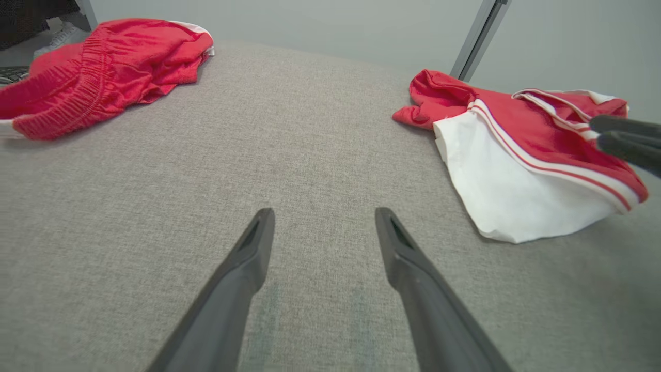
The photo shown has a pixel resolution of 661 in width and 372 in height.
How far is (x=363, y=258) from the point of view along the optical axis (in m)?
0.155

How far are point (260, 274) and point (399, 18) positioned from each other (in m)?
0.724

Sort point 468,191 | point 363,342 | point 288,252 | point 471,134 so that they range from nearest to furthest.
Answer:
point 363,342
point 288,252
point 468,191
point 471,134

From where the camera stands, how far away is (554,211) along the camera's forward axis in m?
0.194

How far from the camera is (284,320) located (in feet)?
0.426

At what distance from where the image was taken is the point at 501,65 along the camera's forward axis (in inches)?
26.27

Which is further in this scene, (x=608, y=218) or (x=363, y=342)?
(x=608, y=218)

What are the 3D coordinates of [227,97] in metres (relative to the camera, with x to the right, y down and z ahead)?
(-0.102, -0.100, 0.248)

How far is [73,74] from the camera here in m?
0.198

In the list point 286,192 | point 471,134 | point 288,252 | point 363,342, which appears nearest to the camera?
point 363,342

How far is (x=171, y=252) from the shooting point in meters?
0.142

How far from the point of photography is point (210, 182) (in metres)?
0.174

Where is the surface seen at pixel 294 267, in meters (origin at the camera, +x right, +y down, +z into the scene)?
(-0.021, 0.040, 0.146)

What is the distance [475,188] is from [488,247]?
0.169ft

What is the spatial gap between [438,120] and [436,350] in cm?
21.7

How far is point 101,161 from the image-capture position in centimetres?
17.5

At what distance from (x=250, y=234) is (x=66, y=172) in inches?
6.88

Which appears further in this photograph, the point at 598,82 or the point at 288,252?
the point at 598,82

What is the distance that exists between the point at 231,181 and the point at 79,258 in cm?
9.3

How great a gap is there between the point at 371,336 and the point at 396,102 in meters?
0.248

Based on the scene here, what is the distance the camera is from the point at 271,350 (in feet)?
0.400

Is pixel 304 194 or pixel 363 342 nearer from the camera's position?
pixel 363 342

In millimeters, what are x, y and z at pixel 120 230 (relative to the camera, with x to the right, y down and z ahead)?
(-125, 19, 146)
